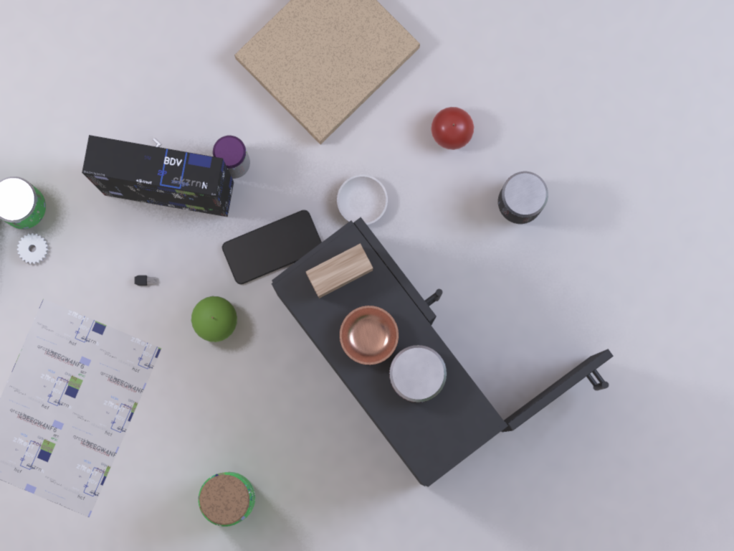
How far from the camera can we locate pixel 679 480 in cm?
348.8

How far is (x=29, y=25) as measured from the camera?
354.6 centimetres

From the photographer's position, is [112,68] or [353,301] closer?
[353,301]

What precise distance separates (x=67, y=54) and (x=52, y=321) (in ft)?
1.446

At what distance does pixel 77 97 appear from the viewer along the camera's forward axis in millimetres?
3536

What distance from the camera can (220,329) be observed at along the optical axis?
11.295 feet

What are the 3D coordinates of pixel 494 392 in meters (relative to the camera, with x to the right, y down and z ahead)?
(0.208, 0.191, 3.499)

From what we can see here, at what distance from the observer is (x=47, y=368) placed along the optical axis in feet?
11.481

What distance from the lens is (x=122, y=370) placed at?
3.500m

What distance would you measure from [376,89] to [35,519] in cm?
89.3

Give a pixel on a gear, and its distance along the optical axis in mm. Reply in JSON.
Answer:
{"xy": [39, 251], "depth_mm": 3499}

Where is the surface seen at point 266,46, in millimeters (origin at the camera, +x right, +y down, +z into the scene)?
(-164, -372, 3504)

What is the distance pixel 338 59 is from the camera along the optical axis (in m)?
3.503

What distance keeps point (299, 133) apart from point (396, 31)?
230 millimetres

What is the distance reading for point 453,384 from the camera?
324.3cm

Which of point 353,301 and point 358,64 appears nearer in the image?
point 353,301

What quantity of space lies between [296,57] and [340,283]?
478 mm

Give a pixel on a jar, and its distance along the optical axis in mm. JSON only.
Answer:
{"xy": [226, 498], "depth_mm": 3350}
